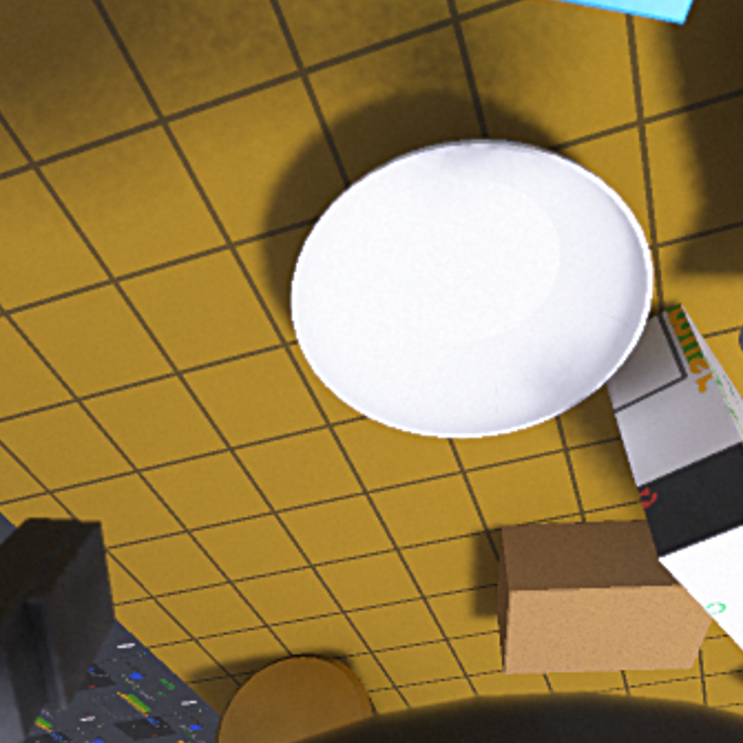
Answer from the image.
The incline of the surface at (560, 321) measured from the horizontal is 37°.
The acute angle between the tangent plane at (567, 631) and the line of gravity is 90°.
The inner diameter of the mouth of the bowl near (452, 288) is 0.091m.
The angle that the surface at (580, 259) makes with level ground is 36°.
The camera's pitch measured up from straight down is 41°.
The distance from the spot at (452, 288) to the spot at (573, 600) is 0.132m.
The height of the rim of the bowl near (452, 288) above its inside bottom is 0.022m.
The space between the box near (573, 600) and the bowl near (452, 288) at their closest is 0.077m.
